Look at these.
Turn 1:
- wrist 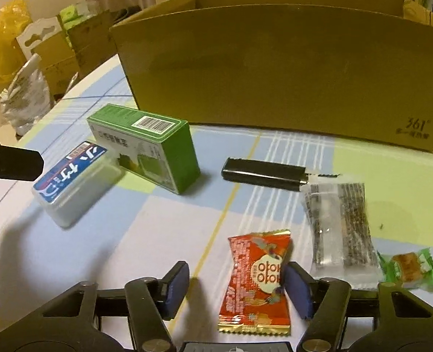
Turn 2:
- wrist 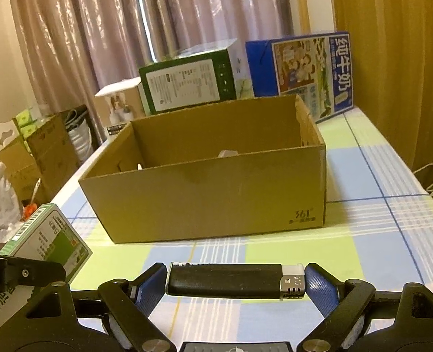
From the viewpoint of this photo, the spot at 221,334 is ten inches away.
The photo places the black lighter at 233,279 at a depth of five inches.
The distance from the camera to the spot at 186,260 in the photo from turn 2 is fourteen inches.
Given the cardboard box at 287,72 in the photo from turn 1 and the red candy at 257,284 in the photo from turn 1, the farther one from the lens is the cardboard box.
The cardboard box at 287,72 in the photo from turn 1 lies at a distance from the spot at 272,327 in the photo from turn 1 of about eight inches.
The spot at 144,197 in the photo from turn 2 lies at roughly fourteen inches from the camera.
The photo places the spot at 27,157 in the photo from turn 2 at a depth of forty-three inches.
